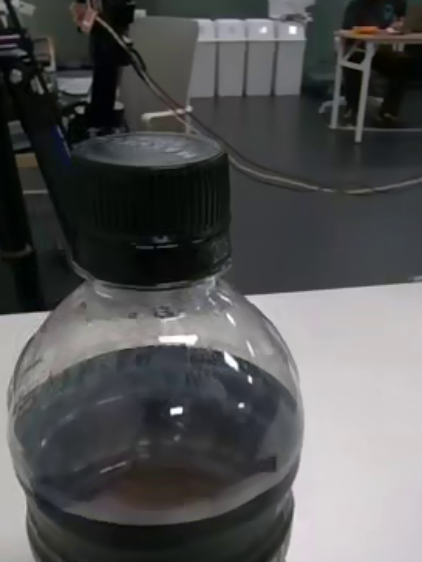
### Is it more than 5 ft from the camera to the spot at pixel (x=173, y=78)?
Yes

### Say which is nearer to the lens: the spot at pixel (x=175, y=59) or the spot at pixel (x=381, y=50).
The spot at pixel (x=175, y=59)

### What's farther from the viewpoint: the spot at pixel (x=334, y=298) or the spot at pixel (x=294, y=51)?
The spot at pixel (x=294, y=51)

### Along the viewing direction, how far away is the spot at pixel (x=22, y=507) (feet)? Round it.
About 1 ft

